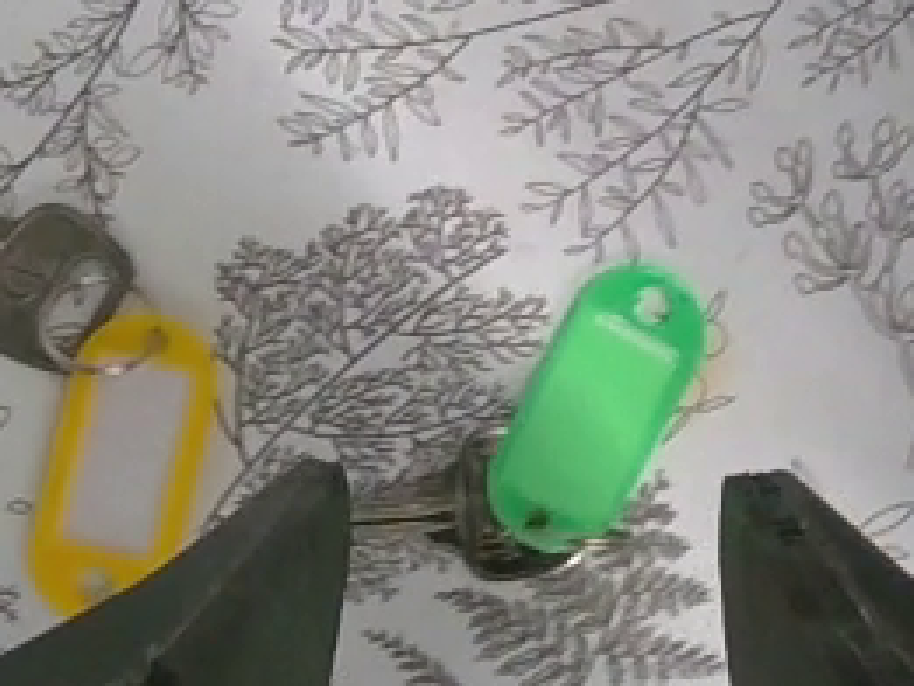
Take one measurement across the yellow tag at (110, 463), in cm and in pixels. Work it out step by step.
Real span ≈ 2.2 cm
Opposite edges: (50, 448), (193, 484)
Span in the image = √((193 − 50)² + (484 − 448)²) = 147 px
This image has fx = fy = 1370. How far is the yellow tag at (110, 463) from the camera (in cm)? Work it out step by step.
Distance from the camera = focal length × real span / span in the image = 1370 × 2.2 / 147 = 20.5 cm
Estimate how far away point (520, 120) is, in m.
0.22
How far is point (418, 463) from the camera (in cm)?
21.8
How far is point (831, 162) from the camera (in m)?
0.23
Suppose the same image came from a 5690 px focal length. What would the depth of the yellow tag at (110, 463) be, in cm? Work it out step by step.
Distance from the camera = focal length × real span / span in the image = 5690 × 2.2 / 147 = 85.2 cm
